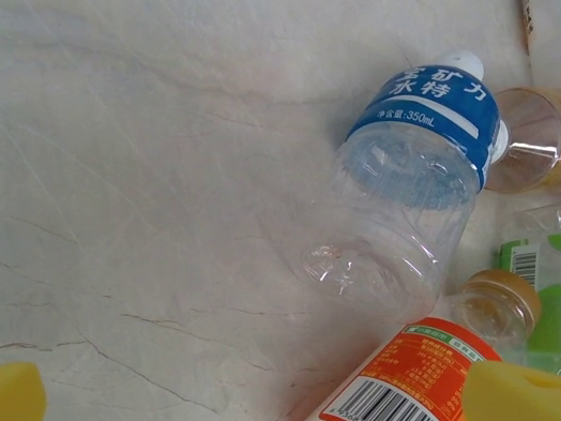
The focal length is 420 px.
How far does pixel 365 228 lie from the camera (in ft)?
0.553

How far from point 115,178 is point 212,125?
0.053 metres

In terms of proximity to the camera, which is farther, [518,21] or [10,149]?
[518,21]

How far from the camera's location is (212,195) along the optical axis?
0.186m

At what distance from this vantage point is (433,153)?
0.187 metres

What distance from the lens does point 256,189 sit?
0.199 meters

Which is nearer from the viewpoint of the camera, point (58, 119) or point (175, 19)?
point (58, 119)

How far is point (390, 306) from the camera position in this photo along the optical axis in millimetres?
175

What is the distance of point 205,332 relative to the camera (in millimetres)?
170

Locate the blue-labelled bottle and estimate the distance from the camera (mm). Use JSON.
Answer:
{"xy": [406, 181], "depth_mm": 180}

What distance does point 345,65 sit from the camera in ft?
0.832

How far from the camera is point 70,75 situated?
0.163m

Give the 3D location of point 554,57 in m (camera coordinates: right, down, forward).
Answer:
(0.219, -0.123, 0.356)

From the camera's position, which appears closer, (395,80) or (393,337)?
(393,337)

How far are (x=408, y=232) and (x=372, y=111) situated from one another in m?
0.071

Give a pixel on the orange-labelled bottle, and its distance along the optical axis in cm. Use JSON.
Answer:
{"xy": [417, 395], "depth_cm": 15.4}

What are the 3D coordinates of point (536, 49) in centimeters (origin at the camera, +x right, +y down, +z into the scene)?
(21.4, -13.4, 37.0)

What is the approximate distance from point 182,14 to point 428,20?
0.641 ft

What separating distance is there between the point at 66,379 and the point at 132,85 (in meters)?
0.119
